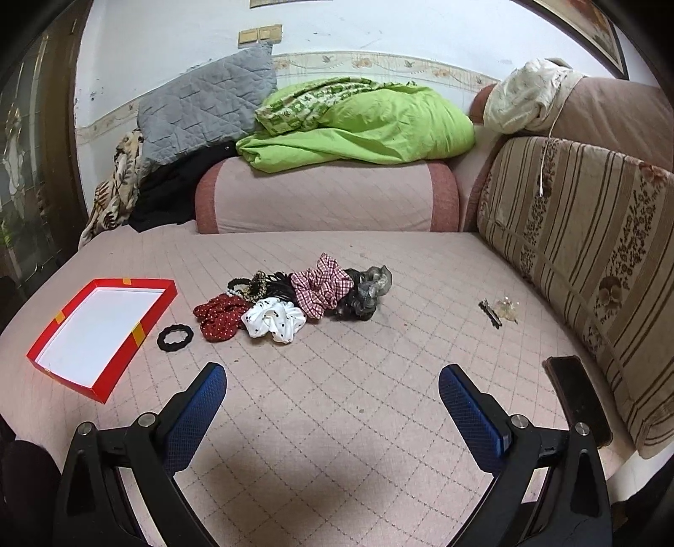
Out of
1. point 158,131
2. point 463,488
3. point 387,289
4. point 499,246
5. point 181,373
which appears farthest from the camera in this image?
point 158,131

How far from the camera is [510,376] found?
0.266 m

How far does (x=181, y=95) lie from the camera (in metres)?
0.594

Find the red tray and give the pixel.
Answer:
(107, 389)

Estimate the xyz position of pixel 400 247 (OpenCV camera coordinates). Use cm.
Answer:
(15.6, -10.0, 58.0)

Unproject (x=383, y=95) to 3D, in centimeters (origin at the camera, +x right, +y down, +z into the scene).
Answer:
(14.3, -55.6, 57.2)

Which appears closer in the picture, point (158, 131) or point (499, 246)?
point (499, 246)

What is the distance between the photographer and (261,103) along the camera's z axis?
647mm

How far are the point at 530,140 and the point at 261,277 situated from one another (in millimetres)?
677

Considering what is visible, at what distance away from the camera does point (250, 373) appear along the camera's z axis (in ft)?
0.960

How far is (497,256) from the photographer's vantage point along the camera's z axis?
0.565 metres

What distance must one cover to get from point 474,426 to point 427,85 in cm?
106.3

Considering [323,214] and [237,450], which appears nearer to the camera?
[237,450]

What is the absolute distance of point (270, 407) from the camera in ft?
0.834

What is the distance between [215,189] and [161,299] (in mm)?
432

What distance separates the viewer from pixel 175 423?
0.205 ft

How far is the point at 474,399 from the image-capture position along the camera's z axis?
0.248ft

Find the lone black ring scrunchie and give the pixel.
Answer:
(175, 338)

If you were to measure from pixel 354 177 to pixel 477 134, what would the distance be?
17.07 inches
